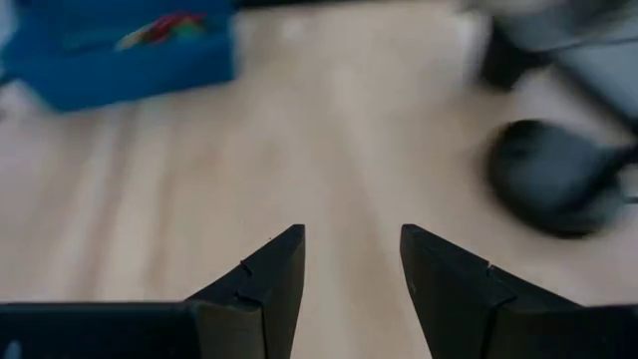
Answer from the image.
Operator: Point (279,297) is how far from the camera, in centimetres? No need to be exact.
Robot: 7 centimetres
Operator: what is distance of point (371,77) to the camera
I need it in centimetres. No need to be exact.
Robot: 42 centimetres
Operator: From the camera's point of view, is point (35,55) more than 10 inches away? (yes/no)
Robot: yes
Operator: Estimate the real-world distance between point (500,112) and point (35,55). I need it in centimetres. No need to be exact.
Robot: 55 centimetres
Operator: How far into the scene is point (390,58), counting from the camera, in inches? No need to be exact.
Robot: 17 inches
